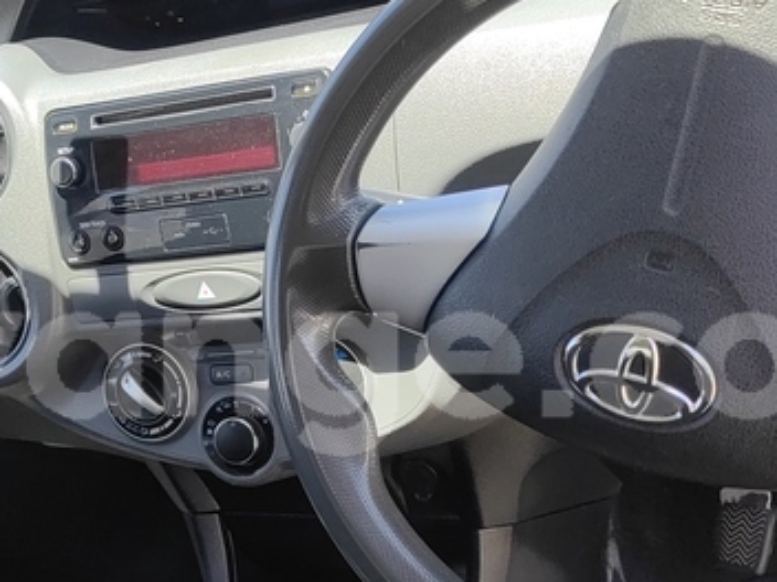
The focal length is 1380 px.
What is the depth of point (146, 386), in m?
0.85
